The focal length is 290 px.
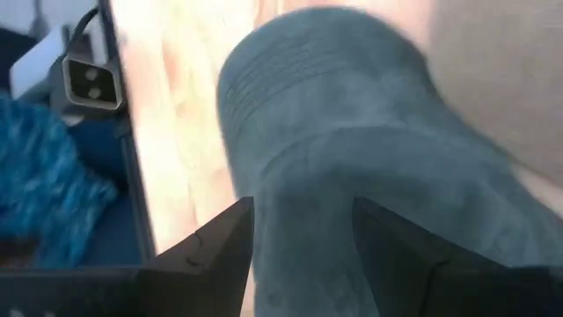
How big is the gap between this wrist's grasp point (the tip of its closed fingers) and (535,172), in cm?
11.9

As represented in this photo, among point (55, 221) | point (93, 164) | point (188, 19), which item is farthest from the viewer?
point (93, 164)

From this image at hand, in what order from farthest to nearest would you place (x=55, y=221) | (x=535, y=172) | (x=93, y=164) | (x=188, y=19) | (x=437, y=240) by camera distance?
(x=93, y=164)
(x=55, y=221)
(x=188, y=19)
(x=535, y=172)
(x=437, y=240)

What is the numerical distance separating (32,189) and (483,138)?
0.755 m

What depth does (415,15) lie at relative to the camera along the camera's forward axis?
0.163m

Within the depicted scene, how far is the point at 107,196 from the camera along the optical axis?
0.659 metres

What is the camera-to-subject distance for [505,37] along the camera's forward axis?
14.4 cm

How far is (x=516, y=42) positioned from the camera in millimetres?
142

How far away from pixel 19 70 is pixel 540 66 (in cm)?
89.6

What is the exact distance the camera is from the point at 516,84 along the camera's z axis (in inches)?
5.59

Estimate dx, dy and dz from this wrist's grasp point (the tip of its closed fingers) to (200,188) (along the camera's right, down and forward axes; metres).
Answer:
(-0.076, 0.005, 0.123)

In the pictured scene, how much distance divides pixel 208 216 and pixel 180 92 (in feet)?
0.353

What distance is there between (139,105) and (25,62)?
1.967ft

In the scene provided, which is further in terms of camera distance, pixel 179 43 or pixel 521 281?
pixel 179 43

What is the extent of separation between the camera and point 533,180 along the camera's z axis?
13.8 centimetres

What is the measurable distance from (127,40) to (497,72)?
303 mm

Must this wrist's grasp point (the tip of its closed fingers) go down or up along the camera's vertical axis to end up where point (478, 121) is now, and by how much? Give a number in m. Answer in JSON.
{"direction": "up", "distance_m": 0.039}

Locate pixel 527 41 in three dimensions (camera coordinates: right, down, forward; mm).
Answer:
(123, -59, 140)

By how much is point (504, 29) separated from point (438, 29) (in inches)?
1.19

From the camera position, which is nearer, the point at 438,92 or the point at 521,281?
the point at 521,281

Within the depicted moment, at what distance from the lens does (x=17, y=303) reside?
0.114ft

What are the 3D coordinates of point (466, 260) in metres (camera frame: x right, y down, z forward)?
(0.041, 0.022, 0.062)

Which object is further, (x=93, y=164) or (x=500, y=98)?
(x=93, y=164)

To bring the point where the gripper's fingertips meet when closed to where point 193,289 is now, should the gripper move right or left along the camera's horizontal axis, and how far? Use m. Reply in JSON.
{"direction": "left", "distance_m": 0.025}

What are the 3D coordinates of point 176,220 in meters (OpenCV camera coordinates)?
(-0.089, 0.052, 0.243)

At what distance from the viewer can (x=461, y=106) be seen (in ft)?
0.500

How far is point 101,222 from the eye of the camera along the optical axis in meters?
0.626
